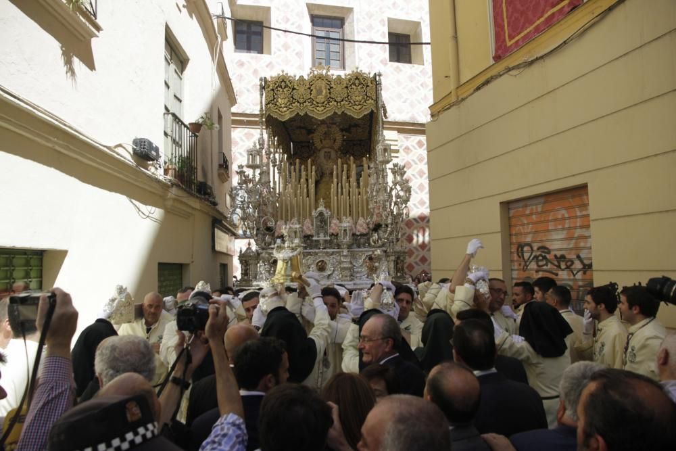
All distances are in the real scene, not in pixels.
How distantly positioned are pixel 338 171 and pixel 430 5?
360 cm

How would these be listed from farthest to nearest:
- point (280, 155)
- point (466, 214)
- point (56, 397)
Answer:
point (280, 155) > point (466, 214) > point (56, 397)

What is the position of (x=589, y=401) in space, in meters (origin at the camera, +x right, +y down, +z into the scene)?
(0.74, 0.52, 1.42)

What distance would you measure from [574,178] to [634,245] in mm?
1109

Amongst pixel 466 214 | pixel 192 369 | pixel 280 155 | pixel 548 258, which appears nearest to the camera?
pixel 192 369

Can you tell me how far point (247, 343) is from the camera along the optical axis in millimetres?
2107

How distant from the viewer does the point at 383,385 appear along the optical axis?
2.24 metres

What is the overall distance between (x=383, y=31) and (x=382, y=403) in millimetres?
14507

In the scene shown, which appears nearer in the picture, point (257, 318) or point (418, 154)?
point (257, 318)

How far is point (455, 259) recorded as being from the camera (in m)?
7.59

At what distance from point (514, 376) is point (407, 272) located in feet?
34.8

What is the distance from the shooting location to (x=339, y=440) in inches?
68.2

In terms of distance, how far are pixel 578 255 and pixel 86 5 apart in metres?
5.82

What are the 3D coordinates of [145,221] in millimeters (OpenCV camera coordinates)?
(-2633, -55, 6570)

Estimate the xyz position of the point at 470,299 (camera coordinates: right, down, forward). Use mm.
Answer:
(939, 524, 3422)

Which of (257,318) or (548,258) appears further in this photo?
(548,258)

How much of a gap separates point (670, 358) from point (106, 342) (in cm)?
236

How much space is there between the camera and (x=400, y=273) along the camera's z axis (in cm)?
905

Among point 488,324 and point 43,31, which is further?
point 43,31

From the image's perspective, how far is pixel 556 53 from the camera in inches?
223

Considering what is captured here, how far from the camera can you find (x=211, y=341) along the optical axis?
196 centimetres

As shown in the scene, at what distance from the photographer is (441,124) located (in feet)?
27.0

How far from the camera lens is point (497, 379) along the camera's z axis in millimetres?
2273
